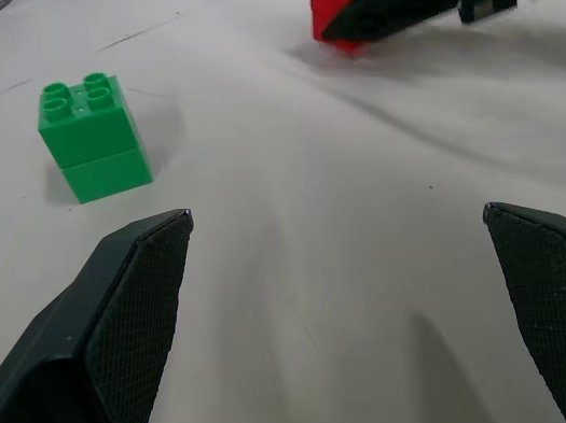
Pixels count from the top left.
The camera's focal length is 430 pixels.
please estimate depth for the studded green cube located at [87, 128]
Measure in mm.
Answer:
159
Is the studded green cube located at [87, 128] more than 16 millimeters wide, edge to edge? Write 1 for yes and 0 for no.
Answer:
1
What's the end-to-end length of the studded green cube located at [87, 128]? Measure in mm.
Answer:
46
